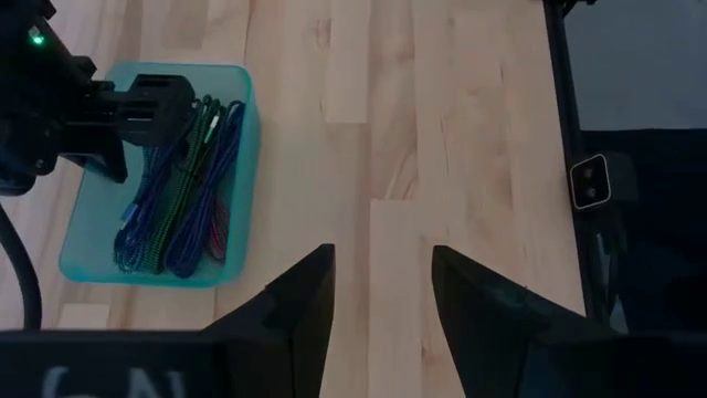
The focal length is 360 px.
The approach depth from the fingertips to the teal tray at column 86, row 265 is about 182 mm.
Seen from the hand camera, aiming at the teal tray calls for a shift down.
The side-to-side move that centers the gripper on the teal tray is 252 mm left.
